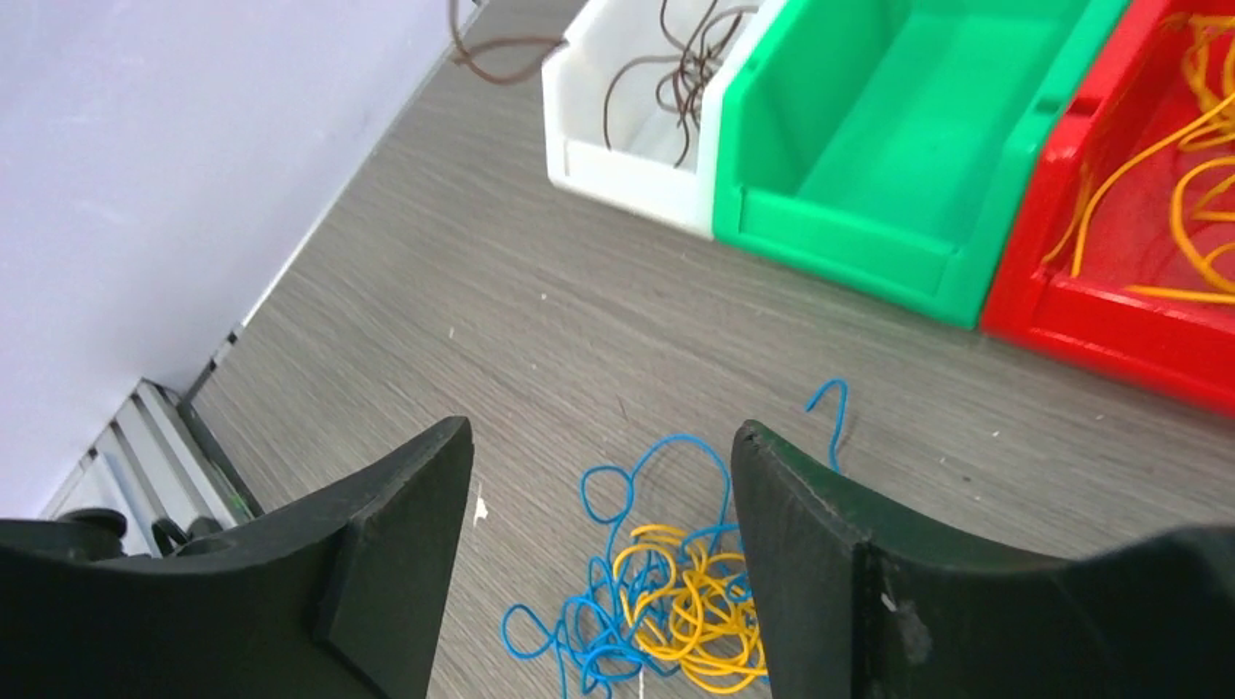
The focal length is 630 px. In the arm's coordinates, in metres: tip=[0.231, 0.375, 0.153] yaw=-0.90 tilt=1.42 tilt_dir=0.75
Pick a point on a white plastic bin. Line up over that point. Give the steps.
White plastic bin: at (628, 175)
Going straight down, the gripper lands at: (761, 554)
Error right in the picture ≈ -0.033 m
Error up in the picture ≈ 0.187 m
Picture right, in the arm's axes = (cos(yaw), sin(yaw)) = (cos(-0.90), sin(-0.90)) = (0.622, -0.783)
Picture up, in the arm's axes = (-sin(yaw), cos(yaw)) = (0.783, 0.622)
Move = error right * picture right + error up * picture up = -0.033 * (0.622, -0.783) + 0.187 * (0.783, 0.622) = (0.126, 0.142) m
Target = tip + move = (0.231, 0.375) + (0.126, 0.142) = (0.357, 0.517) m
Distance to move = sqrt(0.126^2 + 0.142^2) = 0.190 m
Already lined up (within 0.02 m)? 0.190 >= 0.02, so no
